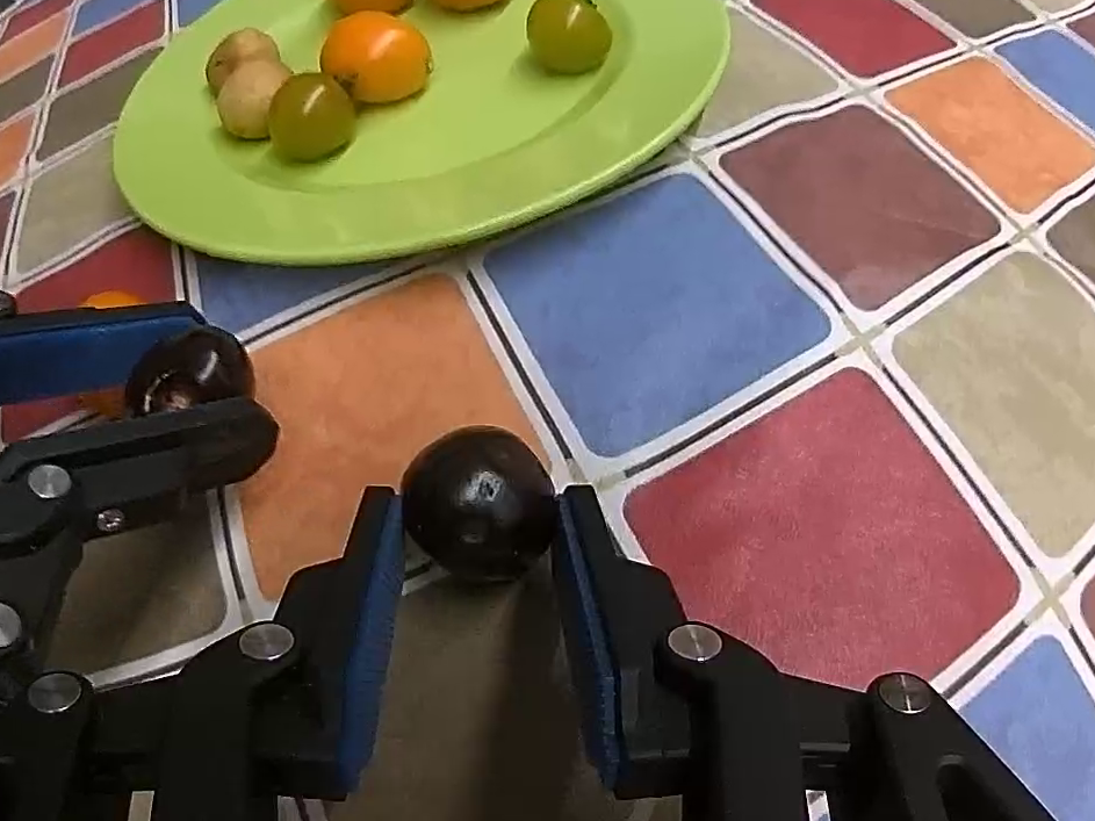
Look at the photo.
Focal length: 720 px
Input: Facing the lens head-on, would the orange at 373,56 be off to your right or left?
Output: Right
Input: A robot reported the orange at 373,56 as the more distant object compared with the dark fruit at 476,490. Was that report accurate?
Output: Yes
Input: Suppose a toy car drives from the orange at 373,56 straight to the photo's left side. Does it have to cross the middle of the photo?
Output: No
